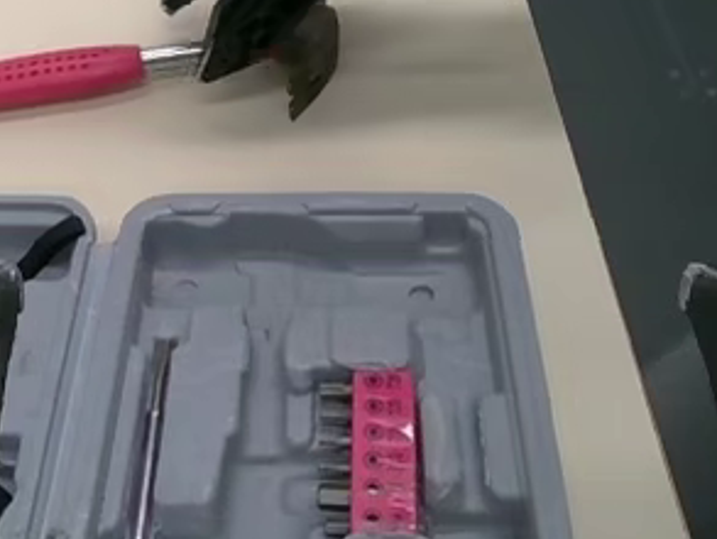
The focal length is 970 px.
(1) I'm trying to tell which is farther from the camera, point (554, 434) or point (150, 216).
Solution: point (150, 216)
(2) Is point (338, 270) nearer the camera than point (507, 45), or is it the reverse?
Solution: point (338, 270)
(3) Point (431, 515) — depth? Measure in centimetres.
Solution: approx. 24.1 cm
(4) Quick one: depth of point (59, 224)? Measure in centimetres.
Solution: approx. 28.6 cm
